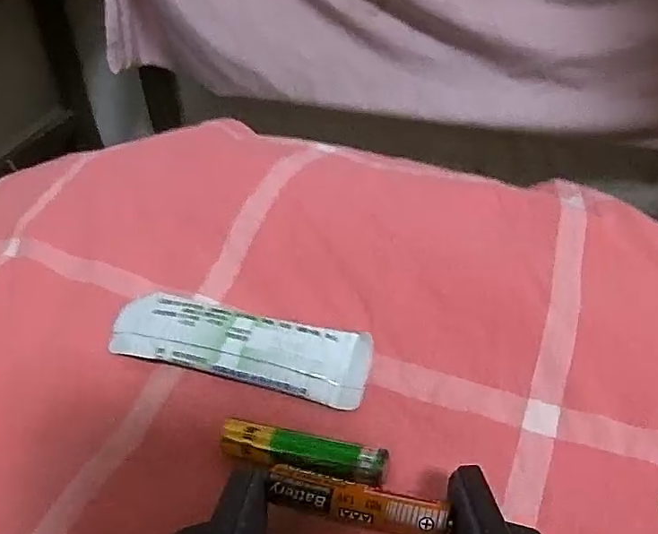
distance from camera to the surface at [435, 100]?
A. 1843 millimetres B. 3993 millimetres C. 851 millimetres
C.
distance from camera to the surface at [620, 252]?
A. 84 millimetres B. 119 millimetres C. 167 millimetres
C.
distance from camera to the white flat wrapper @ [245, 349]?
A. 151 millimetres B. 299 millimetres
A.
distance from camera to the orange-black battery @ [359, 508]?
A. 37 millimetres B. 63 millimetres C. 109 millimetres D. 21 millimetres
C.
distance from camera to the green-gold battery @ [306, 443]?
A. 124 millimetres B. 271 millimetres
A.
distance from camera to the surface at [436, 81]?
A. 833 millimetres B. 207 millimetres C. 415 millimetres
A.
